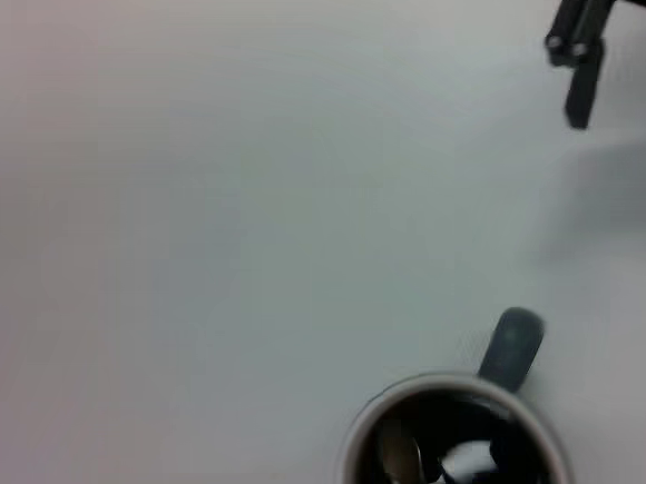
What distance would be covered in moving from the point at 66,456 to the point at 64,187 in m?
0.160

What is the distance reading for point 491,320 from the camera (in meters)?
0.334

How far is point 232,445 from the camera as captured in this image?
347 mm

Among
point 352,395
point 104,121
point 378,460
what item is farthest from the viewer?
point 104,121

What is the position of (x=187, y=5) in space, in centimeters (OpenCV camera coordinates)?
(-8.6, -15.2, 43.4)

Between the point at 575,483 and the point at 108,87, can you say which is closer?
the point at 575,483

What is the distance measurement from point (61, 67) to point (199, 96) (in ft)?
0.346

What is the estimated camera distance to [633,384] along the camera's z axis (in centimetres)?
31.2

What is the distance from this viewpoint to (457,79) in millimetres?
375

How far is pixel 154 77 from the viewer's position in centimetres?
42.5

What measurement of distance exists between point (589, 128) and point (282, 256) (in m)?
0.171

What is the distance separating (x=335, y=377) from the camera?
1.130 ft

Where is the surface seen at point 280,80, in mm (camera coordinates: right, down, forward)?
(-25, -96, 401)

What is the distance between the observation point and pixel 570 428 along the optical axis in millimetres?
313

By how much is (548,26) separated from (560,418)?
8.07 inches

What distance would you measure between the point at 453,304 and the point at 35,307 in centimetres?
24.2

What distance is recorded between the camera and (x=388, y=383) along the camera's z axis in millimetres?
338

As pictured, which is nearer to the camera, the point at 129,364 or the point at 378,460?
the point at 378,460

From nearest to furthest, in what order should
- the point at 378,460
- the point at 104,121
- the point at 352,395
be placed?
the point at 378,460 < the point at 352,395 < the point at 104,121

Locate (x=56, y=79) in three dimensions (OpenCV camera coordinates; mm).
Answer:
(-174, -107, 444)

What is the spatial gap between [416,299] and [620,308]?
0.094m

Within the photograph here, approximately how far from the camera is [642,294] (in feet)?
1.056

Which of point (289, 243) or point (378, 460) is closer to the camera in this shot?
point (378, 460)
